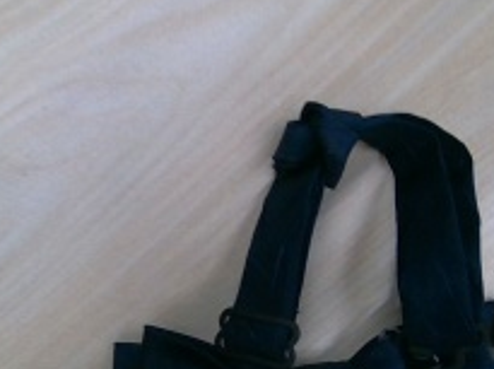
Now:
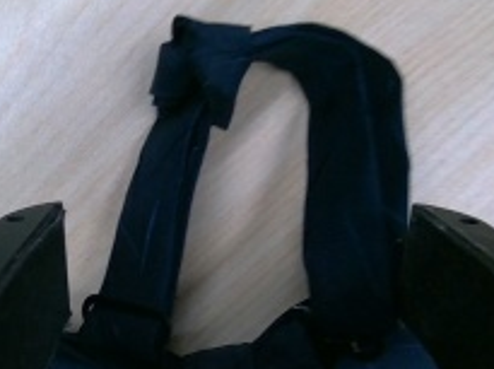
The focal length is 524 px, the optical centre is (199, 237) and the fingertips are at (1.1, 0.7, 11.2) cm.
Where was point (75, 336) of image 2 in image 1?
[212, 342]
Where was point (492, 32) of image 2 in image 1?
out of view
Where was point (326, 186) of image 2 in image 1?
[416, 234]
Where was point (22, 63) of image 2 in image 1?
[173, 129]
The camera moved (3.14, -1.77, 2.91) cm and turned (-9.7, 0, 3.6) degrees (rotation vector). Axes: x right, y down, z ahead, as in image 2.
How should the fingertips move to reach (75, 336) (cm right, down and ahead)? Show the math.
In image 1: (212, 342)
Lens distortion: small
Without the rotation = (212, 342) rotated by (9.7, 0, -3.6) degrees = (215, 251)
Disparity in x = 215 - 75 = 140 px
Pixels from centre = 215 - 199 = 16 px
Depth = (focal length × move right - pixels from centre × move ahead) / disparity = (524 × 3.14 - 16 × 2.91) / 140 = (1645.36 - 46.56) / 140 = 1598.8 / 140 = 11.4 cm
Right of the camera = (x - centre x) × depth / focal length = (75 - 199) × 11.4 / 524 = -2.7 cm
Down from the camera = (y - centre y) × depth / focal length = (336 - 237) × 11.4 / 524 = 2.2 cm
From the fingertips = (right, down, depth) - fingertips = (-2.7, 2.2, 11.4) - (1.1, 0.7, 11.2) = (-3.8, 1.5, 0.2) cm
Between the fingers? maybe
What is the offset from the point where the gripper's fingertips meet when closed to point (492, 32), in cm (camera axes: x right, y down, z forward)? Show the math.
In image 1: out of view, so can't triangulate
Estimated depth ≈ 12.7 cm
Right of the camera = (x - centre x) × depth / focal length = (492 - 199) × 12.7 / 524 = 7.1 cm
Down from the camera = (y - centre y) × depth / focal length = (32 - 237) × 12.7 / 524 = -5.0 cm
From the fingertips = (right, down, depth) - fingertips = (7.1, -5.0, 12.7) - (1.1, 0.7, 11.2) = (6.0, -5.7, 1.5) cm
Between the fingers? no
